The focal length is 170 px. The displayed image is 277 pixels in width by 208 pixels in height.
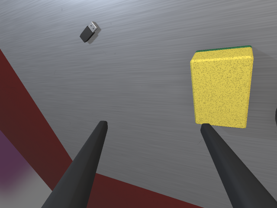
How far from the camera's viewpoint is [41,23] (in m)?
0.323

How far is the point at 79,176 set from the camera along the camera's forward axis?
77 mm

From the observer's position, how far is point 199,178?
1.245ft

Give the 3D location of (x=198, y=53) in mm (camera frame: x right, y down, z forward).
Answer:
(77, -64, 217)

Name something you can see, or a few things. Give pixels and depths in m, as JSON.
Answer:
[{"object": "plug", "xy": [88, 32], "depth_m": 0.280}, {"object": "sponge", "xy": [222, 85], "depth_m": 0.203}]

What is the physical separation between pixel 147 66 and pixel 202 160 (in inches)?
8.64

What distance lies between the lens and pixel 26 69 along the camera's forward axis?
43.7 centimetres

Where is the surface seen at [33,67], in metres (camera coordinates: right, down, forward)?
(-0.259, -0.089, 0.418)

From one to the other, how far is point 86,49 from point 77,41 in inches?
0.87

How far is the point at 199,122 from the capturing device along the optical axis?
247 mm

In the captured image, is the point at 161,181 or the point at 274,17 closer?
the point at 274,17

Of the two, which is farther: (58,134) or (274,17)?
(58,134)

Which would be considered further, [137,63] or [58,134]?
[58,134]

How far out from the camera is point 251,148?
10.95 inches

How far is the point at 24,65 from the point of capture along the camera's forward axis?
0.429 metres

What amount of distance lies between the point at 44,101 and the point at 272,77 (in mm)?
514

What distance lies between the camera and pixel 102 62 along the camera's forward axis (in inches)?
12.30

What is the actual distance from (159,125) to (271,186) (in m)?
0.226
